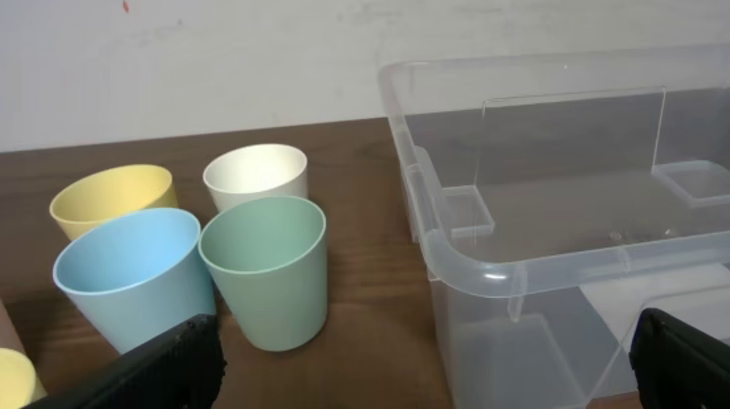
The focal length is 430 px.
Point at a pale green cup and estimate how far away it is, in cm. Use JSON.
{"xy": [261, 242], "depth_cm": 30.8}
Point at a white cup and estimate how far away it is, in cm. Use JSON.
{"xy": [259, 172], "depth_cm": 36.5}
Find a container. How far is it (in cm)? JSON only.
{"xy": [611, 200], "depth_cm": 42.5}
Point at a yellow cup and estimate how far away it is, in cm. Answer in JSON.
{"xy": [129, 188], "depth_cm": 33.6}
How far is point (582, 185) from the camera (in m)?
0.447
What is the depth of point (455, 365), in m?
0.227
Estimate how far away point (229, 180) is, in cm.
35.2
